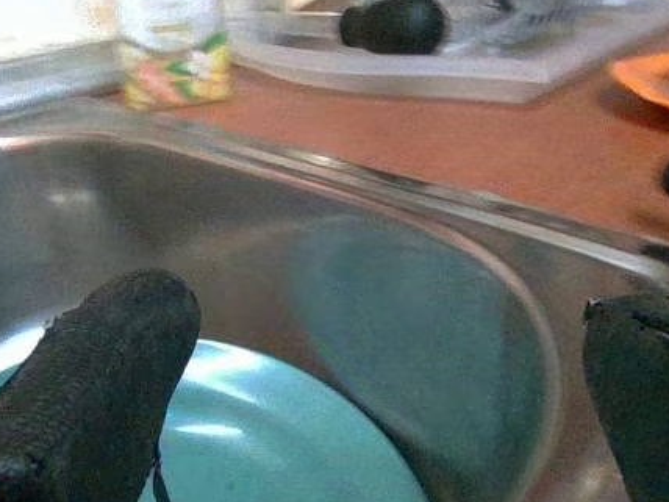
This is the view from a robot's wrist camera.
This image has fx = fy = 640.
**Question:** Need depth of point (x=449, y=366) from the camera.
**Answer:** 26.7cm

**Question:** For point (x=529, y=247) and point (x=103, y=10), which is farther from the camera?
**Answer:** point (x=103, y=10)

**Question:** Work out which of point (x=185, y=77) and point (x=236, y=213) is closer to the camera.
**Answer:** point (x=236, y=213)

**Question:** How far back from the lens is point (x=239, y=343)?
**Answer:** 37.9cm

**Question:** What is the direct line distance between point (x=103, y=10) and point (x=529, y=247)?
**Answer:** 42.1cm

